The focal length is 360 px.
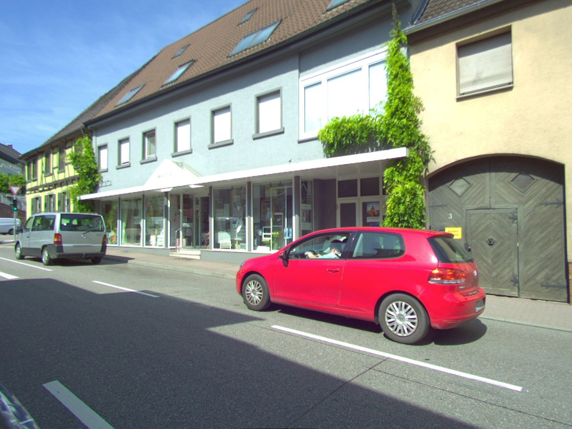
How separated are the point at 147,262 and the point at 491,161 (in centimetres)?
1207

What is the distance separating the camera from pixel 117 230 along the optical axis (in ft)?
59.4

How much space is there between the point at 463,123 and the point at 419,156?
1.13 metres

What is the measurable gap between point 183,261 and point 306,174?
22.2ft

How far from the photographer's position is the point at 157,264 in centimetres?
1324

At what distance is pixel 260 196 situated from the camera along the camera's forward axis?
13259mm

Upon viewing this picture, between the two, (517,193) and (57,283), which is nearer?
(517,193)

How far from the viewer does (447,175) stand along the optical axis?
28.1ft

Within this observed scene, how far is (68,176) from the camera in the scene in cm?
2163

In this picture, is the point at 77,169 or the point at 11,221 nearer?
the point at 77,169

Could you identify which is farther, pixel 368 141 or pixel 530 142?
pixel 368 141

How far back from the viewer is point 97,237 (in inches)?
489

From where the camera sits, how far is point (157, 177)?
14.3m

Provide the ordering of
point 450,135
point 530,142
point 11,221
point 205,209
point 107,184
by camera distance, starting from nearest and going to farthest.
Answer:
1. point 530,142
2. point 450,135
3. point 205,209
4. point 107,184
5. point 11,221

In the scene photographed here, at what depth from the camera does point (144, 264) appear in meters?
13.5

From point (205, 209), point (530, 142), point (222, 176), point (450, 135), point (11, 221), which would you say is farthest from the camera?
point (11, 221)

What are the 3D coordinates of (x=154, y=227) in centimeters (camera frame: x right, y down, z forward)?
(-646, 63, 1745)

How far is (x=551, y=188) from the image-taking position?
7247 millimetres

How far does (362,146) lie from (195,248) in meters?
9.58

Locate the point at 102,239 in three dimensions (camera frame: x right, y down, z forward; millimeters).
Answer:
(-6522, 872, 12595)

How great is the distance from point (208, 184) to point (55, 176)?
16.4 m

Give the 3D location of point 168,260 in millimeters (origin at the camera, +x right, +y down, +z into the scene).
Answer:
(-4792, 1841, 14482)

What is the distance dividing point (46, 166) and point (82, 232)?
51.1 ft
